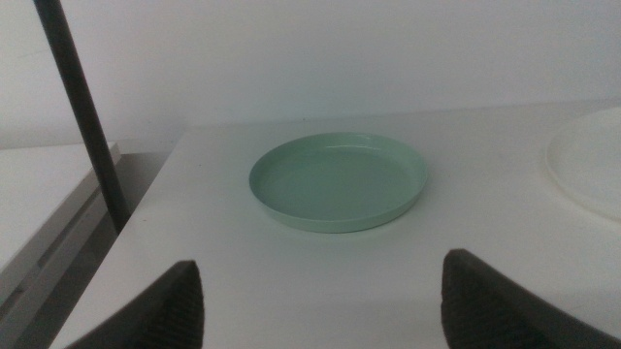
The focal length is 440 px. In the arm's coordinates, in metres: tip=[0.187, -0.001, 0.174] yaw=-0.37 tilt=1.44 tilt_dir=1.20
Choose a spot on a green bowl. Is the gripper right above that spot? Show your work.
Green bowl: pixel (338, 181)
Where the gripper would land: below the image
Offset right in the image: about 0.025 m
Offset up in the image: about 0.331 m
Image right, in the arm's axes = (cos(yaw), sin(yaw)) = (cos(-0.37), sin(-0.37)) = (0.932, -0.362)
Image up, in the arm's axes = (-sin(yaw), cos(yaw)) = (0.362, 0.932)
Move = offset right * image right + offset up * image up = 0.025 * (0.932, -0.362) + 0.331 * (0.362, 0.932) = (0.143, 0.299) m
Target = tip + move = (0.187, -0.001) + (0.143, 0.299) = (0.330, 0.298) m
Length of the move = sqrt(0.143^2 + 0.299^2) = 0.331 m
Lined up (within 0.02 m)? 0.331 >= 0.02, so no
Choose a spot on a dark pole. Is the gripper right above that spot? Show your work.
Dark pole: pixel (83, 107)
Where the gripper would land: below the image
Offset right in the image: about -0.205 m
Offset up in the image: about 0.288 m
Image right, in the arm's axes = (cos(yaw), sin(yaw)) = (cos(-0.37), sin(-0.37)) = (0.932, -0.362)
Image up, in the arm's axes = (-sin(yaw), cos(yaw)) = (0.362, 0.932)
Move = offset right * image right + offset up * image up = -0.205 * (0.932, -0.362) + 0.288 * (0.362, 0.932) = (-0.087, 0.343) m
Target = tip + move = (0.187, -0.001) + (-0.087, 0.343) = (0.100, 0.342) m
Length of the move = sqrt((-0.087)^2 + 0.343^2) = 0.354 m
Lined up (within 0.02 m)? 0.354 >= 0.02, so no
